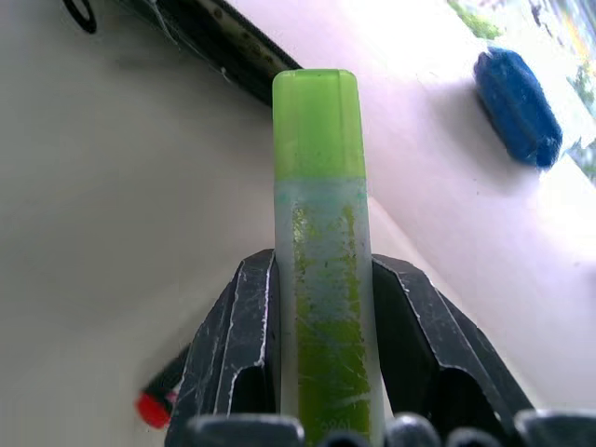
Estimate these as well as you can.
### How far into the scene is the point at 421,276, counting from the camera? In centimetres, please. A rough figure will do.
Looks like 8 centimetres.

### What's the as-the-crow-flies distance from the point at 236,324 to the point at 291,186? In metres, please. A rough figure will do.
0.04 metres

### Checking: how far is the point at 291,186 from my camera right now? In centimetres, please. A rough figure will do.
Maybe 9 centimetres.

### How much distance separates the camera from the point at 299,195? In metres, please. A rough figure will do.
I'd say 0.09 metres.

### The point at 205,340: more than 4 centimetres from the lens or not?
Yes

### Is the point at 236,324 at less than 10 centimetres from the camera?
Yes

